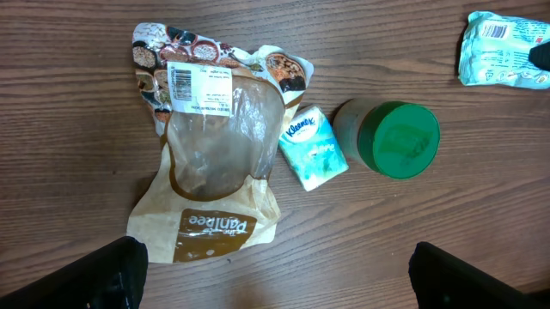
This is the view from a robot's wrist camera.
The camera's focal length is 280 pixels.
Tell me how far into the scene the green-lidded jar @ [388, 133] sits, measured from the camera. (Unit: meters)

0.230

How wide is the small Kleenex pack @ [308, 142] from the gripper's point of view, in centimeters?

5.1

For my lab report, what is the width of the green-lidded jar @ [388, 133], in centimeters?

6.1

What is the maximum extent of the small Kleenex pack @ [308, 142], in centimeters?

7.2

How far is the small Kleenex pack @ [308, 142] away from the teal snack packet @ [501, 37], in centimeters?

25.2

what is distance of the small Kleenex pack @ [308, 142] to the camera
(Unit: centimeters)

27.5

